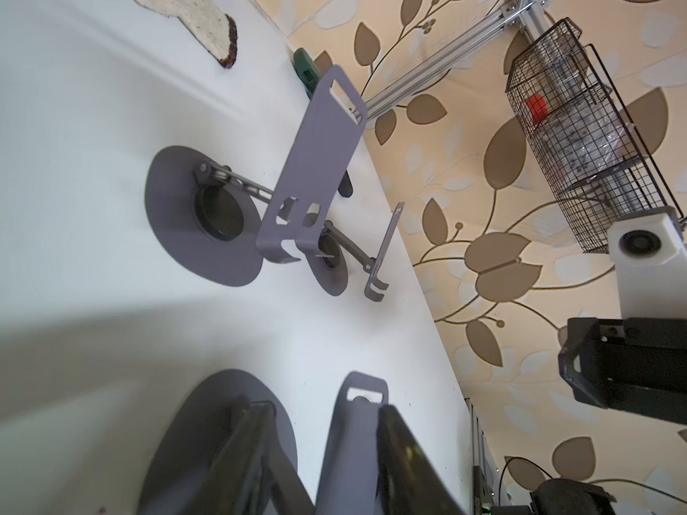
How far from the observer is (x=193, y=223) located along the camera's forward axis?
0.517 feet

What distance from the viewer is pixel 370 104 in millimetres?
762

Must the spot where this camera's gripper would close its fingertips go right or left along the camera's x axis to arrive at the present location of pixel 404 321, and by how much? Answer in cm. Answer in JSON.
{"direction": "right", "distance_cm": 9.8}

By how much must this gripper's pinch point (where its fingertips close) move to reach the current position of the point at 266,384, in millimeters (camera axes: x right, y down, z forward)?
(-39, 19, 69)

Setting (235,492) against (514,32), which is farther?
(514,32)

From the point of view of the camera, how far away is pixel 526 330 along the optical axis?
680 millimetres

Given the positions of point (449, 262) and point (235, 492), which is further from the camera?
point (449, 262)

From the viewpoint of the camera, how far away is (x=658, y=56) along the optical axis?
58.5 cm

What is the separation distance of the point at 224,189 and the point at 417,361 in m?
0.368

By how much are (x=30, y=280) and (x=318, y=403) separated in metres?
0.165

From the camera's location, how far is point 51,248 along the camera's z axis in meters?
0.098

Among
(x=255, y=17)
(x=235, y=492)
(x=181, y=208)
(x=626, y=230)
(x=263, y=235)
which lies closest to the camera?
(x=235, y=492)

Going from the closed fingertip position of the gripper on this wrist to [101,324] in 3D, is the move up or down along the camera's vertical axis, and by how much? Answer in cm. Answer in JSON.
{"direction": "up", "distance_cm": 2.6}

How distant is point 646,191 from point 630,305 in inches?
18.85

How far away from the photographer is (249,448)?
7.2 cm

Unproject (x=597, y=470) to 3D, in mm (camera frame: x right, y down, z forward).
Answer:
(525, 416, 635)

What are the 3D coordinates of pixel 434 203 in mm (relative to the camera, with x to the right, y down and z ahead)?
(229, -129, 749)

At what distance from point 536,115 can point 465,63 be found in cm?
26.3

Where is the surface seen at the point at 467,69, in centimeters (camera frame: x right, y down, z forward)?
(29.5, -42.4, 71.5)

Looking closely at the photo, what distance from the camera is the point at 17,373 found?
81mm

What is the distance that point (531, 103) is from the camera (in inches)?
21.75

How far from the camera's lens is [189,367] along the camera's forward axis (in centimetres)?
12.9

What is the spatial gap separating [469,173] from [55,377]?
0.777 m

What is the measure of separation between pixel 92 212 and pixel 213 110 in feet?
0.433

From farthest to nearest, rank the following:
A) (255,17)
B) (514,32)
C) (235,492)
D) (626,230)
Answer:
1. (514,32)
2. (255,17)
3. (626,230)
4. (235,492)

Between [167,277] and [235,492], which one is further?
[167,277]

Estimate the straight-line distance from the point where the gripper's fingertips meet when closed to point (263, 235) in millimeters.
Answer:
76
